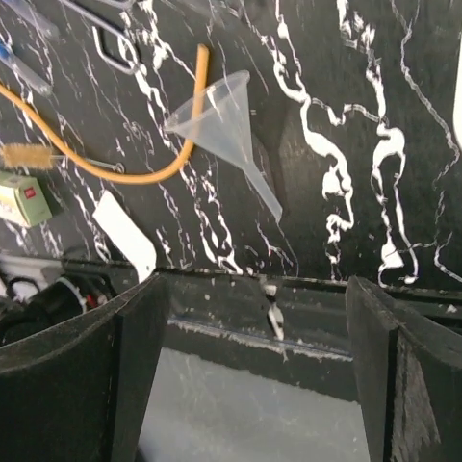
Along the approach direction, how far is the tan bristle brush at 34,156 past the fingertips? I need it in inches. It's 11.2 in.
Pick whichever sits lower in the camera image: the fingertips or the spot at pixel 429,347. The spot at pixel 429,347 is lower in the camera image.
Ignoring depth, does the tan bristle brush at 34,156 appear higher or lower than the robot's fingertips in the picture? In the picture, the tan bristle brush at 34,156 appears higher than the robot's fingertips.
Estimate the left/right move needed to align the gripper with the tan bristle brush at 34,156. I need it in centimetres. It comes to 25.8 cm left.
